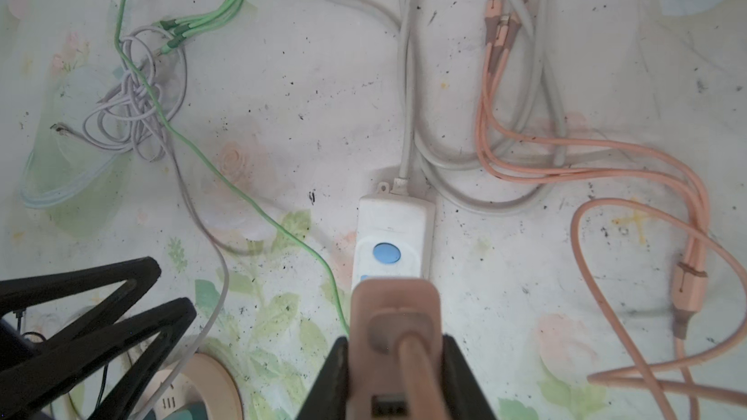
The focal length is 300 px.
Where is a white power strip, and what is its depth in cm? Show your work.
Pixel: (396, 219)
Opposite edges: (357, 234), (431, 240)
Span in pixels = sqrt((431 - 357)^2 + (240 - 234)^2) = 74 px
Physical span ≈ 5.2 cm
Depth = focal length * physical span / span in pixels = 300 * 5.2 / 74 = 21.1 cm
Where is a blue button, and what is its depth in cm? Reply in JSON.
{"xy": [387, 253], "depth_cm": 20.9}
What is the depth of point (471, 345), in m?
0.22
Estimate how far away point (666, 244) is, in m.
0.18
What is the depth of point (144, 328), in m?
0.14
